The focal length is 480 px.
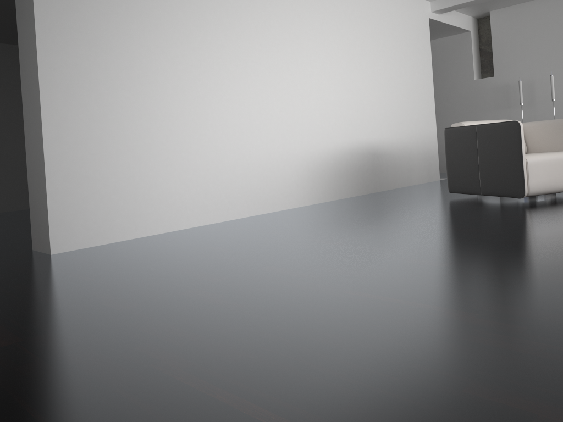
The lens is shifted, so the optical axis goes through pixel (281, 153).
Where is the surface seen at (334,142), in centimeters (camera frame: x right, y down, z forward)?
(56, -11, 509)

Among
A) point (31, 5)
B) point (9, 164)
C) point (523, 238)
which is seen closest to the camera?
point (523, 238)

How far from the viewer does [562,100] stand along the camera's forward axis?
687 centimetres

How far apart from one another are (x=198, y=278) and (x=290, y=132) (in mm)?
2600

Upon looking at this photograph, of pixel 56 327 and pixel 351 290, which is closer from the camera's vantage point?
pixel 56 327

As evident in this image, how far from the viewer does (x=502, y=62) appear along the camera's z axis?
742 centimetres

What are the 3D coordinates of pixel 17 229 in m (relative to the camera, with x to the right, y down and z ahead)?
(-2.42, 0.70, 4.45)

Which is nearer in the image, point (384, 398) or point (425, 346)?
point (384, 398)

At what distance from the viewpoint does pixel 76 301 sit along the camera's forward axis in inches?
75.7

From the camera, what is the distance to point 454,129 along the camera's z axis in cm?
442

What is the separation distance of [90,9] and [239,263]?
2.06 meters

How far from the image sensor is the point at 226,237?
3222 millimetres

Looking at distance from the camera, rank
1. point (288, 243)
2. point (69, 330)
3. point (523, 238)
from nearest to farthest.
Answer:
1. point (69, 330)
2. point (523, 238)
3. point (288, 243)

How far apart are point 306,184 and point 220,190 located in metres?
1.06

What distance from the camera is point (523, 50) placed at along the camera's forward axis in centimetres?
720

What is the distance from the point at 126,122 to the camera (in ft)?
11.2

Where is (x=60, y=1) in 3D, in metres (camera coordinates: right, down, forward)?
(-1.43, -0.98, 3.13)

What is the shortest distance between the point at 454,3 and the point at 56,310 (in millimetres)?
6264

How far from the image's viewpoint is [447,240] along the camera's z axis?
260cm

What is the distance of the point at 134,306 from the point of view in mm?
1802

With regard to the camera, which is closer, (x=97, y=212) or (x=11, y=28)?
(x=97, y=212)

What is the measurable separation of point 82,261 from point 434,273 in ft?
6.27

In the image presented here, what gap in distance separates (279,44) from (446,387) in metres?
3.85
